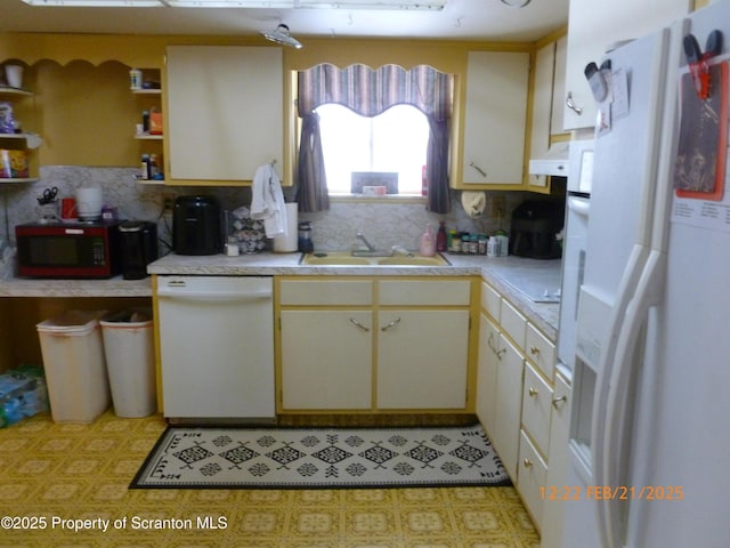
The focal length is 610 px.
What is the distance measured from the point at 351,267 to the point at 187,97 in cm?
127

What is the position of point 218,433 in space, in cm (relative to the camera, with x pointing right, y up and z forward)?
(-78, -85, 323)

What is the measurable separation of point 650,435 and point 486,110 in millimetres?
2572

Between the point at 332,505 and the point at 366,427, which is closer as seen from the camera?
the point at 332,505

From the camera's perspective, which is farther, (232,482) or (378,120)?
(378,120)

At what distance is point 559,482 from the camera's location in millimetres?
1928

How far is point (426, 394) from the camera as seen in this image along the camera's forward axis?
328 cm

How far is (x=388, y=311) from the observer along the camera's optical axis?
3170mm

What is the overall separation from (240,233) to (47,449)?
148 centimetres

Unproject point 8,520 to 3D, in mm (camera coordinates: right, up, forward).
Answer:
(-1444, -996, 2455)

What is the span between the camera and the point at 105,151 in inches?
141

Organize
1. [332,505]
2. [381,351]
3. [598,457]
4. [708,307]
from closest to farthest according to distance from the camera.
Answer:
[708,307] < [598,457] < [332,505] < [381,351]

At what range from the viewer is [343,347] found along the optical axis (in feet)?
10.5

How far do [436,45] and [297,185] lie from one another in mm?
1115

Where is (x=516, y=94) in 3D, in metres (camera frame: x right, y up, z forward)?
(0.83, 0.98, 3.31)

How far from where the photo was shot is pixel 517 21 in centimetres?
282

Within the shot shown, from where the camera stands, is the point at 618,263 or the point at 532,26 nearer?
the point at 618,263

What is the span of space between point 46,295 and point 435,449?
86.1 inches

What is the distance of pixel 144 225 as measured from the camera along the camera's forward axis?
132 inches

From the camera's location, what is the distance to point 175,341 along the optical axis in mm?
3168

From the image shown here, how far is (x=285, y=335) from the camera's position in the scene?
318 centimetres

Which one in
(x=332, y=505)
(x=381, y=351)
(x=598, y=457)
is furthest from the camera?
(x=381, y=351)

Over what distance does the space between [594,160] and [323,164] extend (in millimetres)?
2392
